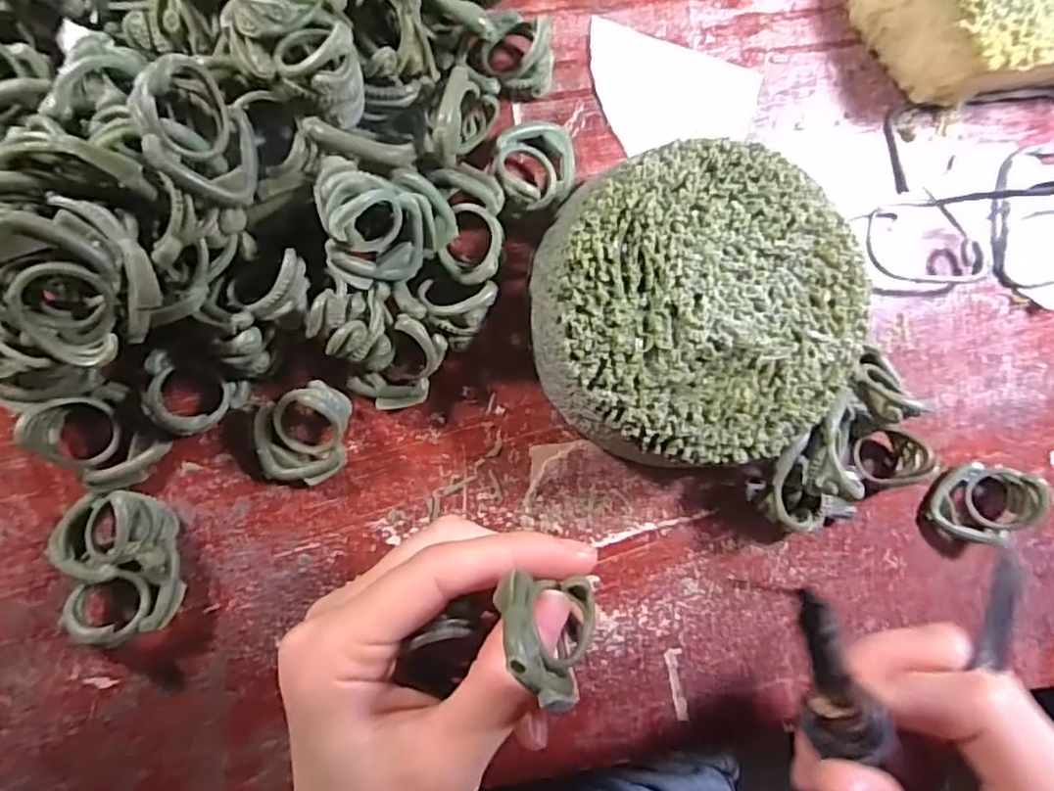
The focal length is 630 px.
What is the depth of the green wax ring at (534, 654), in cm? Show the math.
Endpoints: (544, 579), (544, 710)
Real size: about 3.3 cm
Apparent size = 710 - 579 = 131 px
Depth = focal length * real size / apparent size = 630 * 3.3 / 131 = 15.9 cm
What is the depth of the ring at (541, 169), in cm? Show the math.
Endpoints: (523, 123), (523, 218)
Real size: about 3.3 cm
Apparent size = 218 - 123 = 95 px
Depth = focal length * real size / apparent size = 630 * 3.3 / 95 = 21.9 cm
